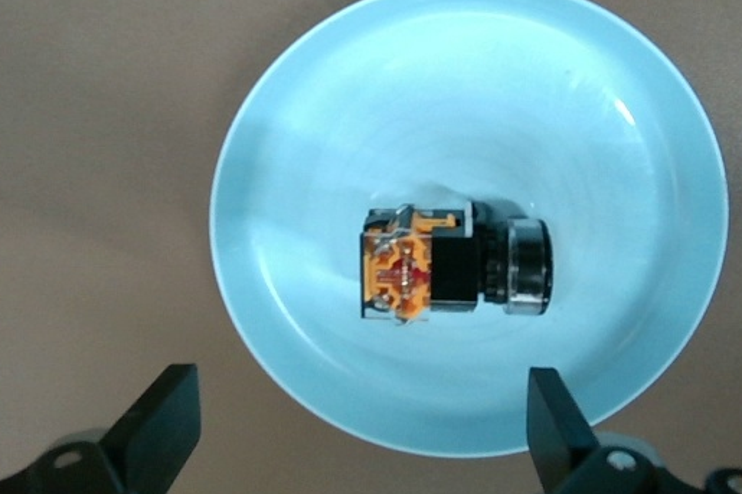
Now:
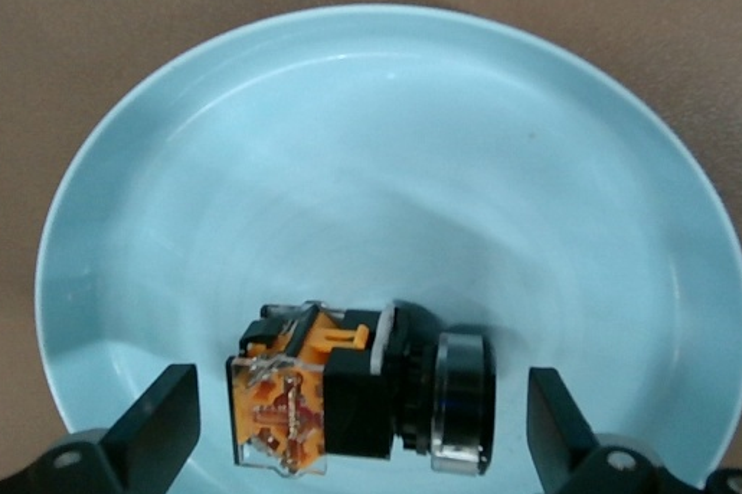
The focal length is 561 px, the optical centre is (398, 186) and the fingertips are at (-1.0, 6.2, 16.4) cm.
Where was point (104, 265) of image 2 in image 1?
[259, 179]
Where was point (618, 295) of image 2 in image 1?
[632, 191]
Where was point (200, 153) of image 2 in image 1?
[330, 94]
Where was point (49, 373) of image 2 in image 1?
[218, 253]
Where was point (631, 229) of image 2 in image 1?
[640, 140]
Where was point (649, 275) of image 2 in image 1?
[653, 174]
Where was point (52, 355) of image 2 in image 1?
[219, 236]
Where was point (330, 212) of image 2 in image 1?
[423, 133]
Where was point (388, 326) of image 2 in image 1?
[470, 211]
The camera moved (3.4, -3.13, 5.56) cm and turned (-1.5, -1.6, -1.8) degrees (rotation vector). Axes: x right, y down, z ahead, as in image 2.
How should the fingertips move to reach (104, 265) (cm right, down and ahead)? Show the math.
Match in image 1: (259, 179)
Lens distortion: small
Without the rotation = (259, 179) rotated by (1.5, 1.6, 1.8) degrees = (276, 160)
Parallax in x = 276 - 104 = 172 px
Pixels from centre = 276 - 398 = -122 px
Depth = (focal length · move right - pixels from centre · move ahead) / parallax = (561 · 3.4 - (-122) · 5.56) / 172 = (1907.4 - (-678.32)) / 172 = 2585.72 / 172 = 15.0 cm
Right of the camera = (x - centre x) · depth / focal length = (104 - 398) · 15.0 / 561 = -7.9 cm
Down from the camera = (y - centre y) · depth / focal length = (265 - 186) · 15.0 / 561 = 2.1 cm
Offset = (right, down, depth) - fingertips = (-7.9, 2.1, 15.0) - (-1.0, 6.2, 16.4) = (-6.9, -4.1, -1.4) cm
Between the fingers? no
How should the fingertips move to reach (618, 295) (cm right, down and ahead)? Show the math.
Match in image 1: (632, 191)
Lens distortion: small
Without the rotation = (632, 191) rotated by (1.5, 1.6, 1.8) degrees = (651, 184)
Parallax in y = 184 - 295 = -111 px
Pixels from centre = 184 - 186 = -2 px
Depth = (focal length · move down - pixels from centre · move ahead) / parallax = (561 · (-3.13) - (-2) · 5.56) / (-111) = (-1755.93 - (-11.12)) / (-111) = -1744.81 / (-111) = 15.7 cm
Right of the camera = (x - centre x) · depth / focal length = (618 - 398) · 15.7 / 561 = 6.2 cm
Down from the camera = (y - centre y) · depth / focal length = (295 - 186) · 15.7 / 561 = 3.1 cm
Offset = (right, down, depth) - fingertips = (6.2, 3.1, 15.7) - (-1.0, 6.2, 16.4) = (7.2, -3.1, -0.7) cm
Between the fingers? no
